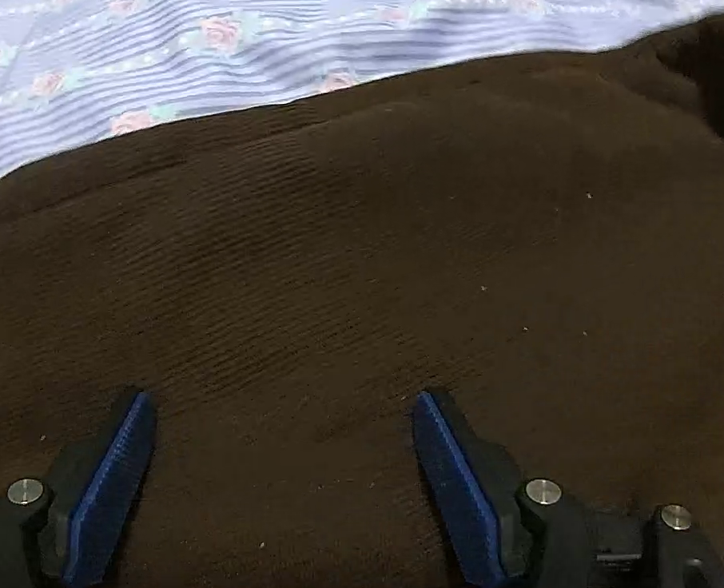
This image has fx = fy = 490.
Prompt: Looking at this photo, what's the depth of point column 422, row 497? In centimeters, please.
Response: 10.0

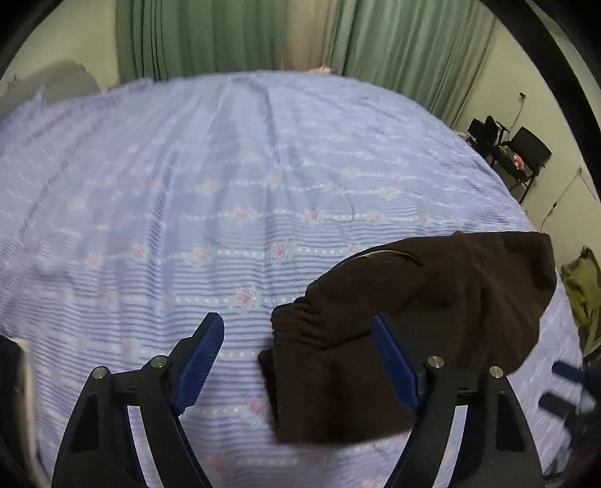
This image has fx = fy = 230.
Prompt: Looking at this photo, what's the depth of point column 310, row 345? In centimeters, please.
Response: 15.4

